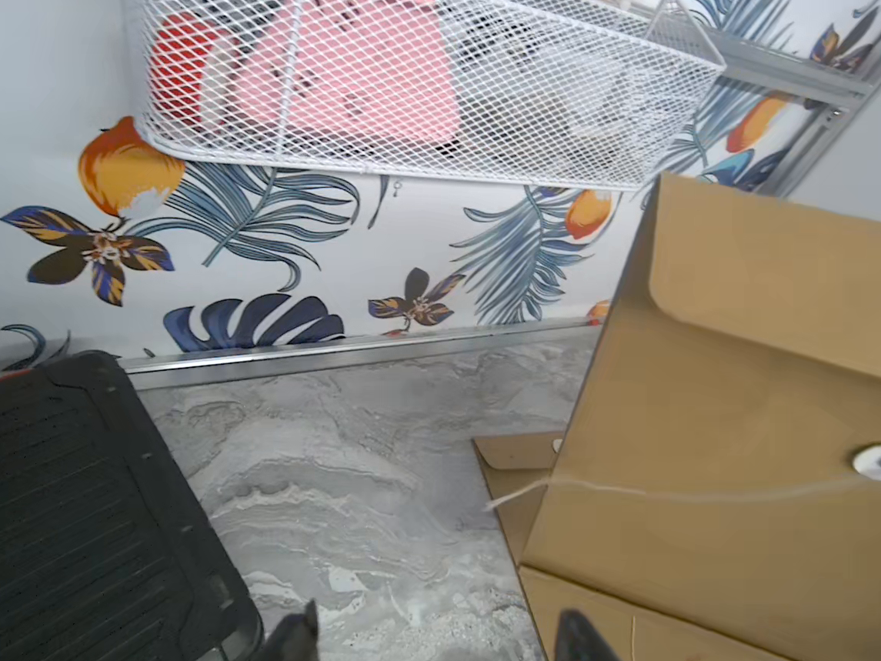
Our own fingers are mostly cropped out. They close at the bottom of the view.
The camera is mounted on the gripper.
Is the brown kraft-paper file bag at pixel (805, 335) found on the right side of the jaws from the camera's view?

yes

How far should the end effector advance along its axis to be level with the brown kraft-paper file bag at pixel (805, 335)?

105 millimetres

